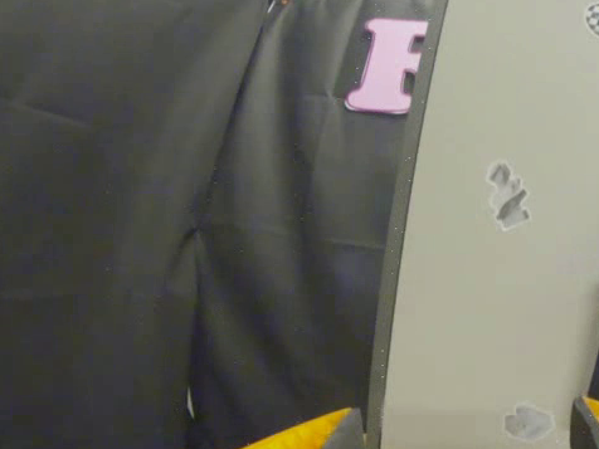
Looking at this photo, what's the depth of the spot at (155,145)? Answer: 98.1 cm
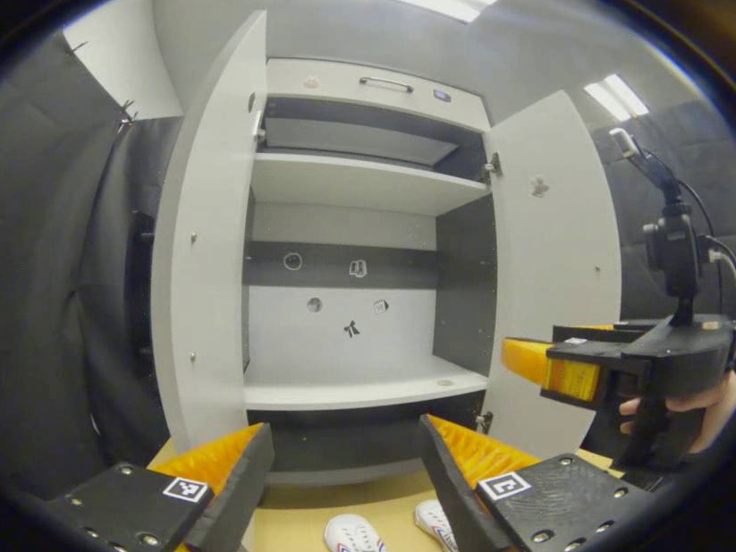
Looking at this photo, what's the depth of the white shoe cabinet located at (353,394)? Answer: 46.1 cm
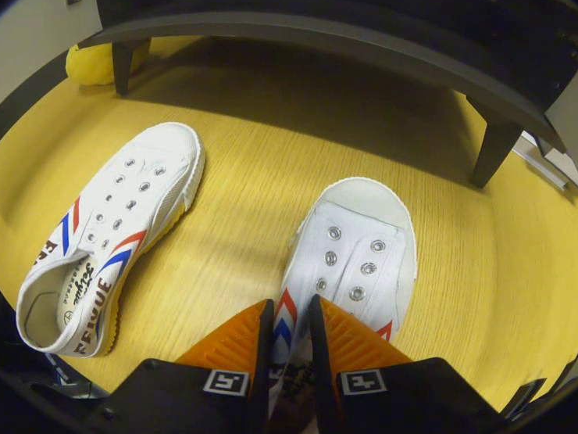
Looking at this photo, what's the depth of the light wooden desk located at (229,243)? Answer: 17.0 cm
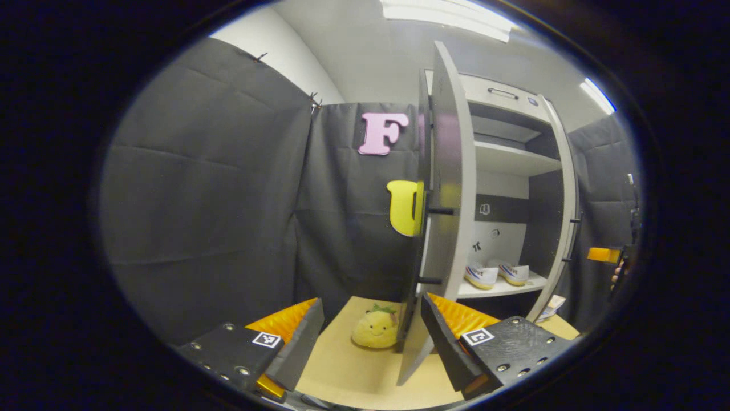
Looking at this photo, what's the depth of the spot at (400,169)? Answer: 98.6 cm
